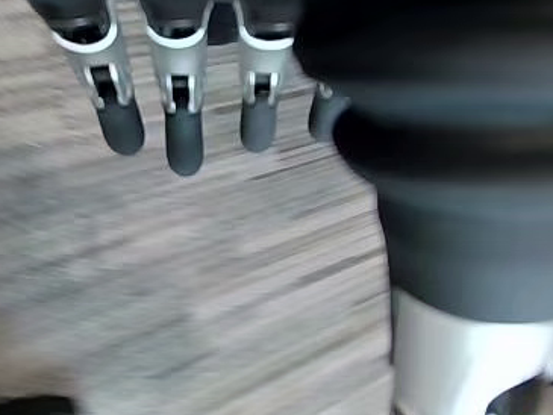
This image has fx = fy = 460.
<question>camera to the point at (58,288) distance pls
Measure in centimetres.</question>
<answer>About 50.7 cm.</answer>
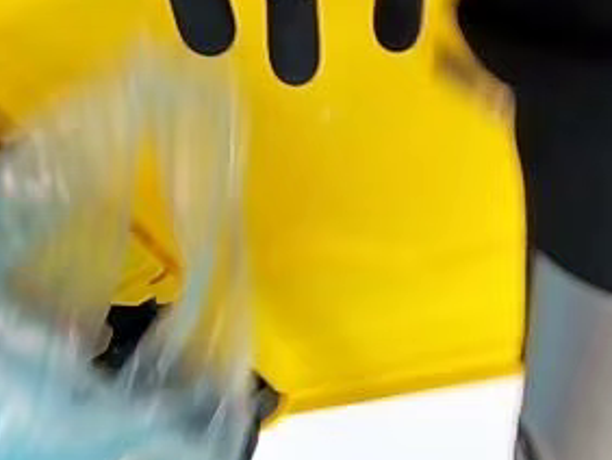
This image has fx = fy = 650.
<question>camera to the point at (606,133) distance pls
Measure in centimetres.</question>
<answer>About 6.4 cm.</answer>
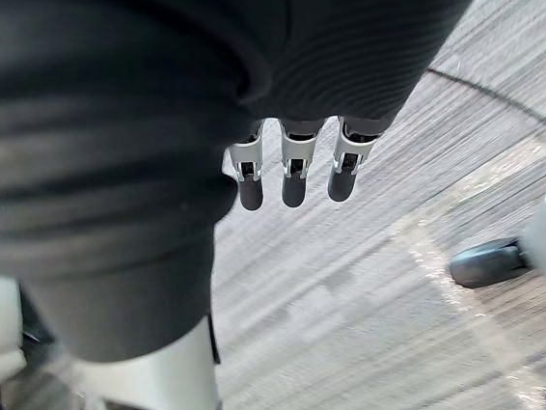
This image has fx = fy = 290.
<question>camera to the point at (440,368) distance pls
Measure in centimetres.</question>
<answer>About 49.8 cm.</answer>
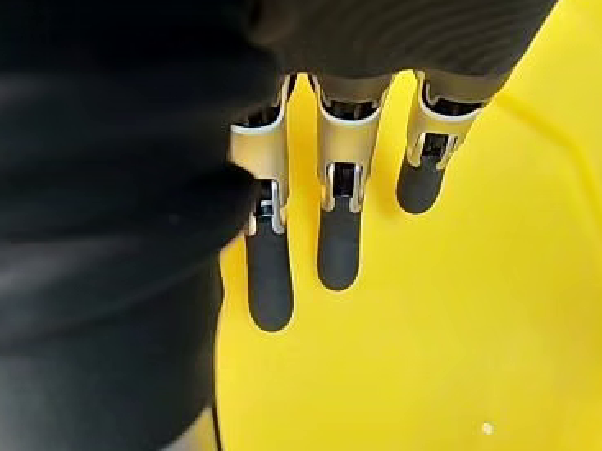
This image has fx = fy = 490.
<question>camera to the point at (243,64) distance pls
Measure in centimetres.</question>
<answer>About 5.6 cm.</answer>
